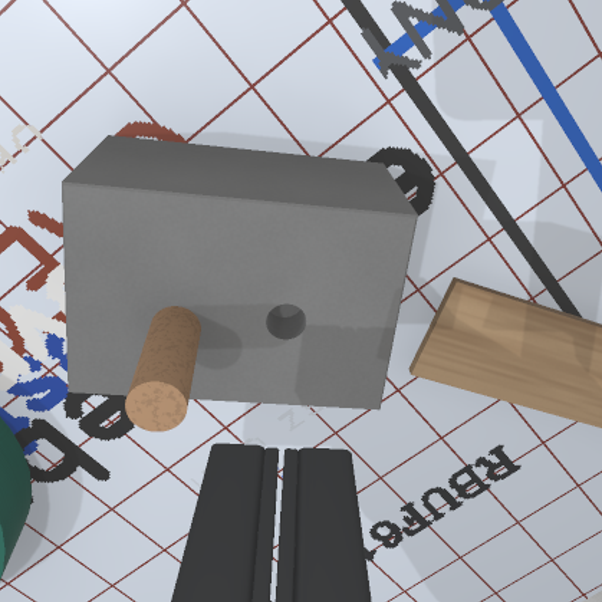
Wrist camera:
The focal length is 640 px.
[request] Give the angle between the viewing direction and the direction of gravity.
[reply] 27°
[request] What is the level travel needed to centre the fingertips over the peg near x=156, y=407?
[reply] 2 cm
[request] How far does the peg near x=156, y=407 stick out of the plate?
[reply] 3 cm
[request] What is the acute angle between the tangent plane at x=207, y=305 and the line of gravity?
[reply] 90°
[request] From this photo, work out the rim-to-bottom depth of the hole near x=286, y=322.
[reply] 1 cm
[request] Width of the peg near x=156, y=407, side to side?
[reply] 1 cm
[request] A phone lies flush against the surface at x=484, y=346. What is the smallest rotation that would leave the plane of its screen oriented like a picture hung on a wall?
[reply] 90°
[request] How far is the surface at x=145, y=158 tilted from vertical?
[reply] 0°
